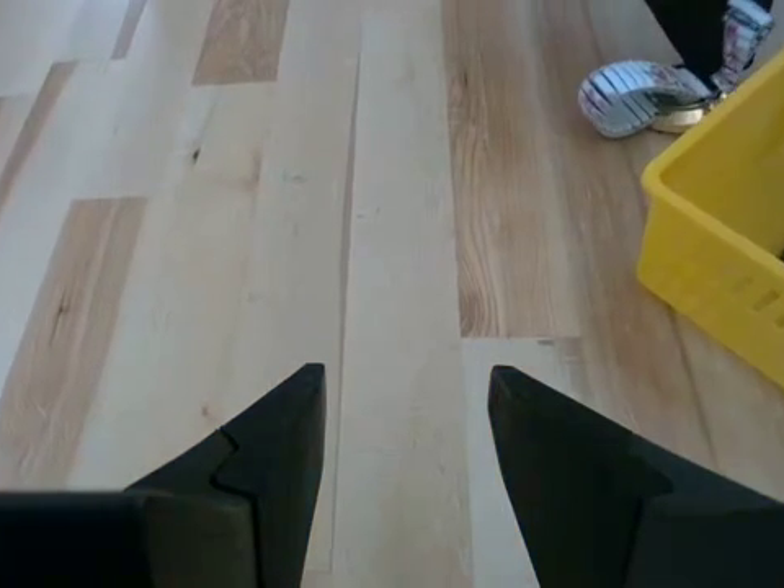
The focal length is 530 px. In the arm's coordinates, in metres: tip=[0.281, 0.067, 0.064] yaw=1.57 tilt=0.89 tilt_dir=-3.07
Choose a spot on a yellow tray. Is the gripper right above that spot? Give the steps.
Yellow tray: at (773, 165)
Where the gripper would land: (413, 472)
Offset right in the image ≈ 0.151 m
Offset up in the image ≈ 0.114 m
Image right, in the arm's axes = (cos(yaw), sin(yaw)) = (cos(1.57), sin(1.57)) = (0.001, 1.000)
Image up, in the arm's axes = (-sin(yaw), cos(yaw)) = (-1.000, 0.001)
Move = offset right · image right + offset up · image up = 0.151 · (0.001, 1.000) + 0.114 · (-1.000, 0.001) = (-0.114, 0.151) m
Target = tip + move = (0.281, 0.067) + (-0.114, 0.151) = (0.167, 0.218) m
Distance to move = √((-0.114)² + 0.151²) = 0.189 m
Lined up (within 0.02 m)? 0.189 ≥ 0.02, so no
